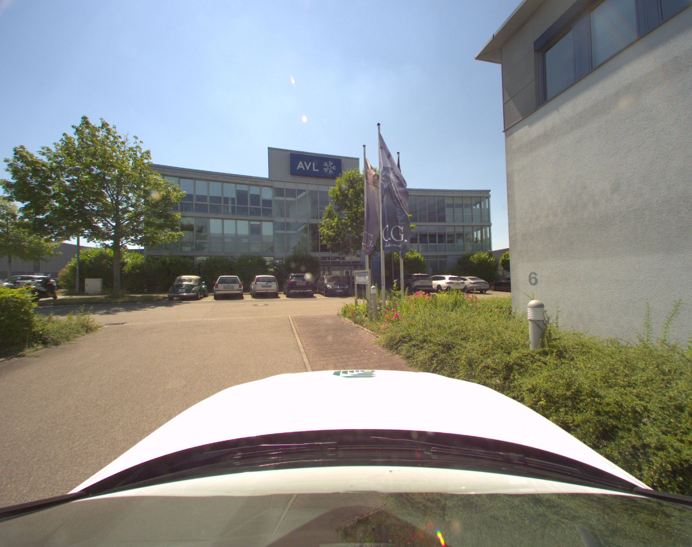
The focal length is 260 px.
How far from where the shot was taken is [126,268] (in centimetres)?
1887

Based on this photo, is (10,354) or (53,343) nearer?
(10,354)

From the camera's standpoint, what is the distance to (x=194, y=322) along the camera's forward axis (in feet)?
27.7

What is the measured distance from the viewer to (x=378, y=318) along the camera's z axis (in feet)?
25.2

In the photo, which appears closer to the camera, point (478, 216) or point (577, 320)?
point (577, 320)

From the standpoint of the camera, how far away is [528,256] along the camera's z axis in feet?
26.0

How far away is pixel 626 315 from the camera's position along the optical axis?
5.65m

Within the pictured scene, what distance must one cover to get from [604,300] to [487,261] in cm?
2331

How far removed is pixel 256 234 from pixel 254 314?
23494 mm

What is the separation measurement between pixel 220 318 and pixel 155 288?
15.4 meters

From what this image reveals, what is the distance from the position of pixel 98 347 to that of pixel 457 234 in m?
37.9

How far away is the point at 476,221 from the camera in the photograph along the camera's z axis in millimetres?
32449

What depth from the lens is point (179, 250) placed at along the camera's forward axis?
77.2ft

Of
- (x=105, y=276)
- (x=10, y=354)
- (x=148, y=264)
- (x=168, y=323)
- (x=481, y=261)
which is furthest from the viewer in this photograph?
(x=481, y=261)

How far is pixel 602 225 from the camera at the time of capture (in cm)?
604

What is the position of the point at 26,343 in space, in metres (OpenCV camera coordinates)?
(-6.81, 1.49, 5.44)

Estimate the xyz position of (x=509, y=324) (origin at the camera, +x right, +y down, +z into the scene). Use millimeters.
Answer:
(2378, 769, 3872)

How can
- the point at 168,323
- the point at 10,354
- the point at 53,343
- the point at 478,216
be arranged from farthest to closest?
1. the point at 478,216
2. the point at 168,323
3. the point at 53,343
4. the point at 10,354

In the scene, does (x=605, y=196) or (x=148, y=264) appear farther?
(x=148, y=264)

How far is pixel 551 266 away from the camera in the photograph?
285 inches

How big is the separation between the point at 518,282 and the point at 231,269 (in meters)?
21.4

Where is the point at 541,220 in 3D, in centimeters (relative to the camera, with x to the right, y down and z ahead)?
(551, -146, 748)

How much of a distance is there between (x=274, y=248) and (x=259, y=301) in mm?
12815
